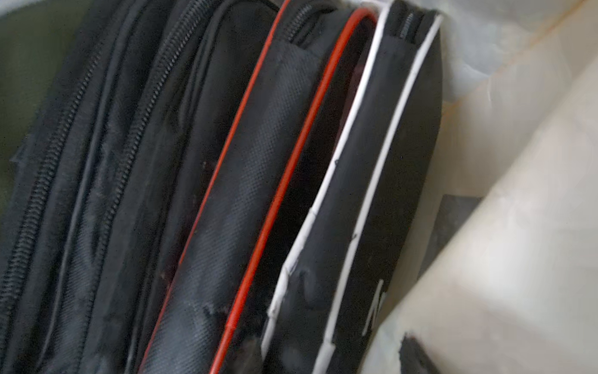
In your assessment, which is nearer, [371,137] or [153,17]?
[371,137]

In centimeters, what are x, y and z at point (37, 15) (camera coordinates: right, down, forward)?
(-9.7, -6.0, 11.9)

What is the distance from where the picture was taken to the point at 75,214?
11.9 cm

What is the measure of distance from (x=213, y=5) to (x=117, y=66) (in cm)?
4.4

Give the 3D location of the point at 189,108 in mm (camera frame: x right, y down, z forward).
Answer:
(-43, -29, 121)

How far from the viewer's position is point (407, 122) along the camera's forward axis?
106 mm

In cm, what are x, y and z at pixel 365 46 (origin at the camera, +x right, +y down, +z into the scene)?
(2.7, -5.1, 11.1)

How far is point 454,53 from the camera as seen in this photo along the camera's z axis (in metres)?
0.12

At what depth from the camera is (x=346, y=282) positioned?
96 millimetres

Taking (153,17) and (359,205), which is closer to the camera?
(359,205)

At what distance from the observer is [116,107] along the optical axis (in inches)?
4.69

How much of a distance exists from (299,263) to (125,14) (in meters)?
0.11

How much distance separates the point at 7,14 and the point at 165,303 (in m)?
0.11

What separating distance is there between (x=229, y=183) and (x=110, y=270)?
55mm

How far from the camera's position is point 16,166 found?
0.12 m

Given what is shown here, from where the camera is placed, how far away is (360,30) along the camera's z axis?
0.360 ft

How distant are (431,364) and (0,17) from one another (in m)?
0.18

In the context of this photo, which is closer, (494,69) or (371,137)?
(371,137)

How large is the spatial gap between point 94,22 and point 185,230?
0.08 metres

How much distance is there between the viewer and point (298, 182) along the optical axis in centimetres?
10.8

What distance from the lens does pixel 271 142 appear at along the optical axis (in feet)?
0.35
